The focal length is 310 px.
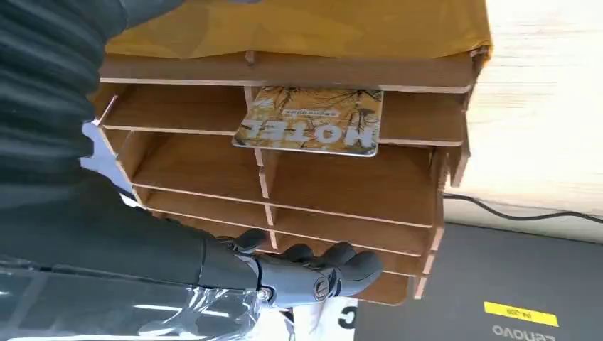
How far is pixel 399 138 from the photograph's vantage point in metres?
0.142

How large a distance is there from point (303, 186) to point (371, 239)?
56mm

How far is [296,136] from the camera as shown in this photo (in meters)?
0.121

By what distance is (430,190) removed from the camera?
0.188 meters

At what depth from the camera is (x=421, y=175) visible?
0.195 m

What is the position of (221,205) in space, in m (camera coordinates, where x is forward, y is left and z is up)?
(0.222, 0.058, -0.024)

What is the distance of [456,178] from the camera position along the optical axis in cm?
15.0

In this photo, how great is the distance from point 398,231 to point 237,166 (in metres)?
0.116

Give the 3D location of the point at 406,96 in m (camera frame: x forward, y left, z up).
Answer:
(0.155, -0.053, 0.038)

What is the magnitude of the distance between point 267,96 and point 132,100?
10.5cm

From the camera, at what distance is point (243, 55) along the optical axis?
0.497ft

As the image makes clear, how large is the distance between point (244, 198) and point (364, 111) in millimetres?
105

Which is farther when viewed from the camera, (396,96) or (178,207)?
(178,207)

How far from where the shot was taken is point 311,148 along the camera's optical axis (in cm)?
11.6

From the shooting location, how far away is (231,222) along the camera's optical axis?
21.5cm

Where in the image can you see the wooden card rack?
(356, 185)

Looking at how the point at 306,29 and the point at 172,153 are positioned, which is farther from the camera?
the point at 172,153
